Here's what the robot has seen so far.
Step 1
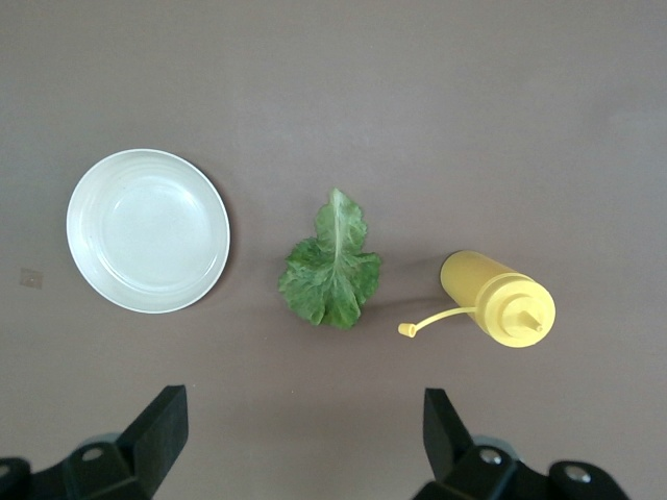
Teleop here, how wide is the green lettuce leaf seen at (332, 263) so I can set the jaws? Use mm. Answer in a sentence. The real-world width of the green lettuce leaf seen at (332, 263) is close to 110 mm.
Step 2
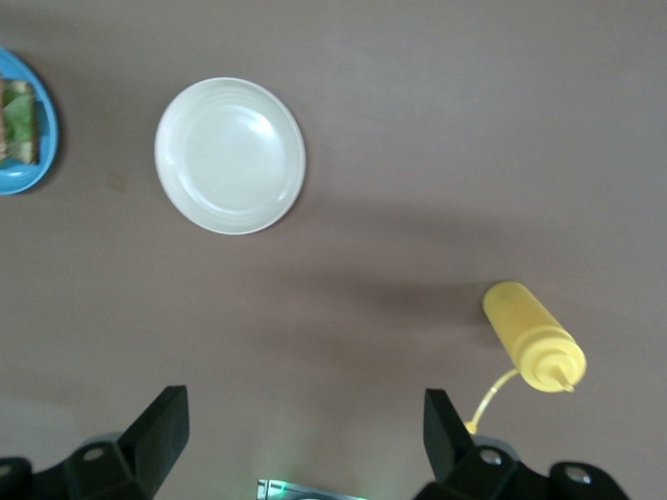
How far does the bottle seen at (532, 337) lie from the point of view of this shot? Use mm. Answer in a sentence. In camera coordinates, the bottle seen at (532, 337) has a depth of 404 mm.
